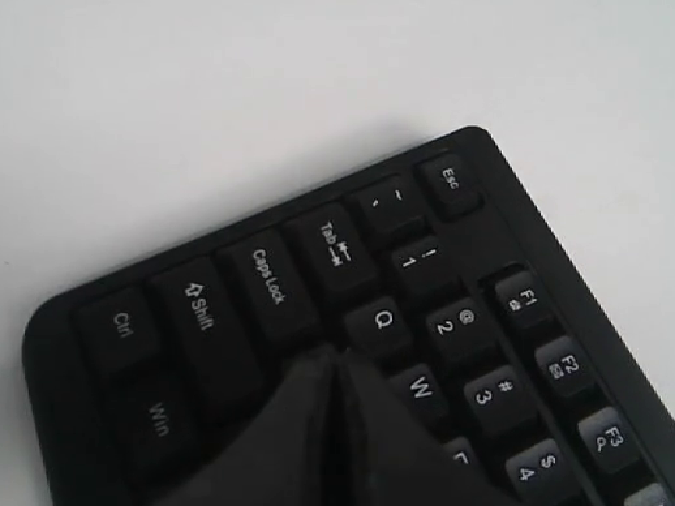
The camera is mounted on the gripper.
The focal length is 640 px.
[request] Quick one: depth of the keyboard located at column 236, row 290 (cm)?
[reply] I'd estimate 16.3 cm.
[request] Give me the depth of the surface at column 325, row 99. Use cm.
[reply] Roughly 20.8 cm from the viewpoint.
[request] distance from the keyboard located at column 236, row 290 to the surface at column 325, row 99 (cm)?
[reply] Looks like 7.7 cm.
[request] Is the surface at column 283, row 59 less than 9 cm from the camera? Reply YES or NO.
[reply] NO
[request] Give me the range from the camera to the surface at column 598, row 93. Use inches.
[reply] Somewhere near 8.6 in.
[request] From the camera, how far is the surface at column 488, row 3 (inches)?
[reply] I'd estimate 9.0 in.
